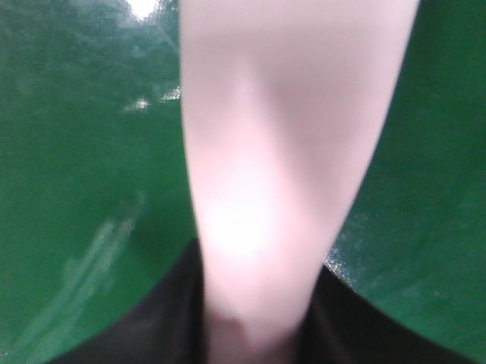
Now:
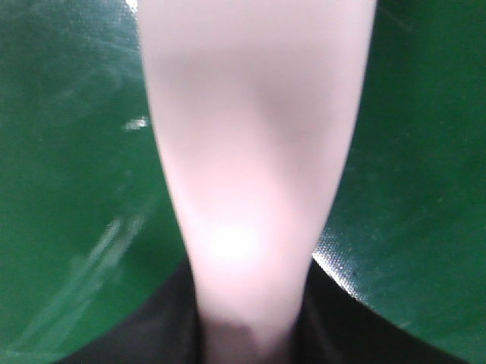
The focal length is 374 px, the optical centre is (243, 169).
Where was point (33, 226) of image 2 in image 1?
[37, 281]
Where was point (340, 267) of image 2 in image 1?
hidden
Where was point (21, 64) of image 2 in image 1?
[27, 152]
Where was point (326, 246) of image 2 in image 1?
hidden
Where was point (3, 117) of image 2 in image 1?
[10, 194]
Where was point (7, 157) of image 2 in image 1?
[14, 226]
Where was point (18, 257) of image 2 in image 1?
[23, 306]
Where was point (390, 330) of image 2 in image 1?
on the gripper
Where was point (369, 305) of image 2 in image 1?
hidden
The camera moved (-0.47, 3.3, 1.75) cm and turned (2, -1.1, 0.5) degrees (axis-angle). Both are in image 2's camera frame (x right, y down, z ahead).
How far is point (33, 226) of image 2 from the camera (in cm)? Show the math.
In image 1: (37, 281)
Lens distortion: small
With the camera's turn undone = (37, 281) rotated by (-2, 1.1, -0.5) degrees = (45, 296)
Parallax in y = 296 - 226 = 70 px
Pixels from centre = 296 - 169 = 127 px
Depth = (focal length * move down - pixels from centre * move ahead) / parallax = (374 * 3.3 - 127 * 1.75) / 70 = (1234.2 - 222.25) / 70 = 1011.95 / 70 = 14.5 cm
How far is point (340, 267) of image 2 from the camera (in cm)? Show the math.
In image 1: hidden, so can't triangulate
Estimated depth: about 14.4 cm
